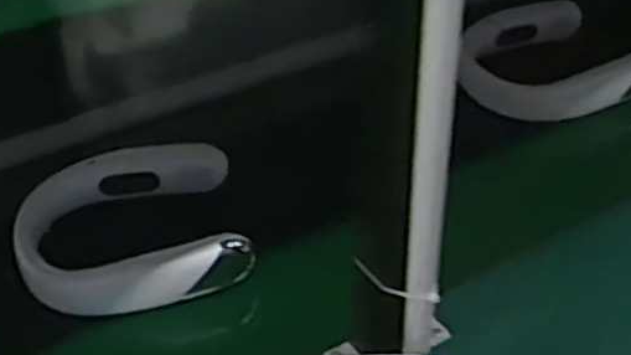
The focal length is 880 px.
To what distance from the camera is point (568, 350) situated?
0.805m

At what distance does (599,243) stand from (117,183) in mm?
482

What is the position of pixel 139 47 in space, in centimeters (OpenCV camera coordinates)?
(-47.6, -35.0, 236.5)

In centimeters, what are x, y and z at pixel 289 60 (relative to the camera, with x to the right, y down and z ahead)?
(-3.1, -13.9, 104.5)

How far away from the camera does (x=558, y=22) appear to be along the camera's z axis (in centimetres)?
111.3

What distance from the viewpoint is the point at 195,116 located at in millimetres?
1013

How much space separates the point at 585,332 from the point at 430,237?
25.3cm

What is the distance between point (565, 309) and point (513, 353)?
0.216 ft

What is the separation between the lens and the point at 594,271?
2.688ft

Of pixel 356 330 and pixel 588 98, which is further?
pixel 588 98

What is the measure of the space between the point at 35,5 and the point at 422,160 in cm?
105.2

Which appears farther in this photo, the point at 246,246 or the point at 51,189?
the point at 51,189

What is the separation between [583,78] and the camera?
964 millimetres

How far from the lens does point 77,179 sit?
2.942 feet

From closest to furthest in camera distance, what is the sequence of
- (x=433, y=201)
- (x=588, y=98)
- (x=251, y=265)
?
(x=433, y=201) < (x=251, y=265) < (x=588, y=98)

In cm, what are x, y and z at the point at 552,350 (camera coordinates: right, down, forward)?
(21.6, 15.8, 81.5)

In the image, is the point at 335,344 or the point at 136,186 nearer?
the point at 335,344

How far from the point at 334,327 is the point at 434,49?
33.0 centimetres

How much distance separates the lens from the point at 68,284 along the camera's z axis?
2.552ft

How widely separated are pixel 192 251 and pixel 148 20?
5.651 feet

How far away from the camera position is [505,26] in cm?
108.7

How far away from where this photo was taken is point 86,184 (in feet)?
2.947

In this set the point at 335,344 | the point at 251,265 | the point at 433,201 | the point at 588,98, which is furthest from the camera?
the point at 588,98
